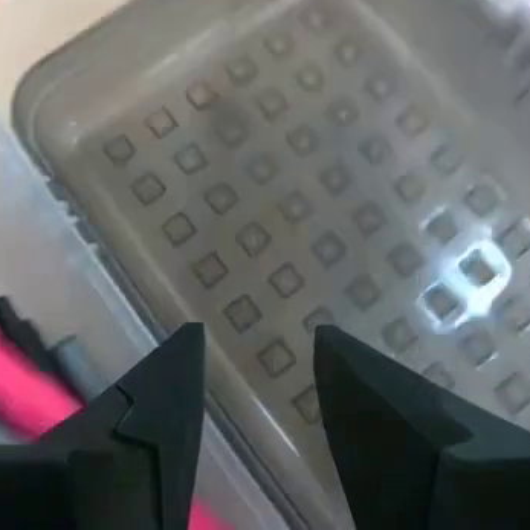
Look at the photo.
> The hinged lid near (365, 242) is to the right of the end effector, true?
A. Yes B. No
A
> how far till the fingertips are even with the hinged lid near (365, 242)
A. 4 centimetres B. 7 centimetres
B
